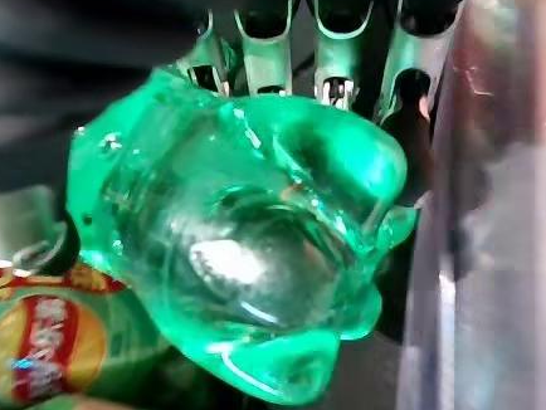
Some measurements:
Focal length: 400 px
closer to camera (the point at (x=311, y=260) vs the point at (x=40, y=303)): the point at (x=311, y=260)
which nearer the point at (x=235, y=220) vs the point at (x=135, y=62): the point at (x=135, y=62)
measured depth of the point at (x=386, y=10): 3.8 inches
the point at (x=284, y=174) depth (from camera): 3.6 inches
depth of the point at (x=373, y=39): 4.3 inches
